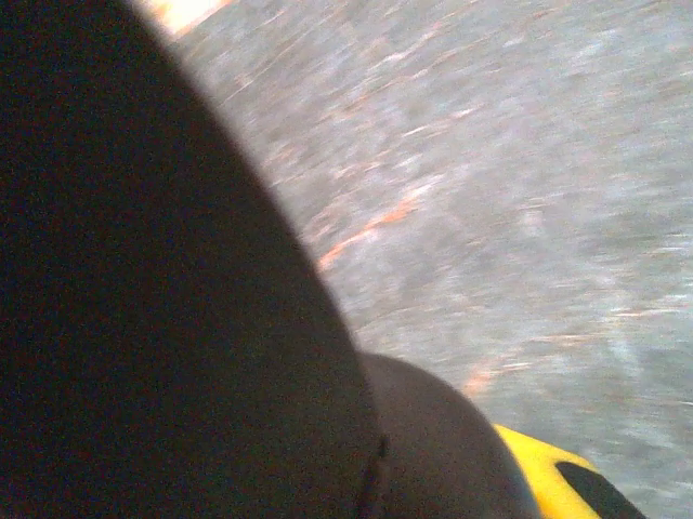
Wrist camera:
<question>What distance is the point at (345, 102) from the camera at? Tell me briefly.</question>
<answer>Close to 28.1 cm.</answer>
<question>What's the distance from my viewpoint to the point at (572, 323)? Tell me briefly.</question>
<answer>Somewhere near 17.9 cm.</answer>
<question>When you look at this picture and think about how far things are from the camera, which would you say is nearer, the point at (386, 215) or the point at (599, 387)? Answer in a sentence.</question>
<answer>The point at (599, 387) sits closer.</answer>
<question>Find the distance between the point at (504, 214) and the camera. Answer in a sentence.</question>
<answer>The point at (504, 214) sits about 20.5 cm away.</answer>
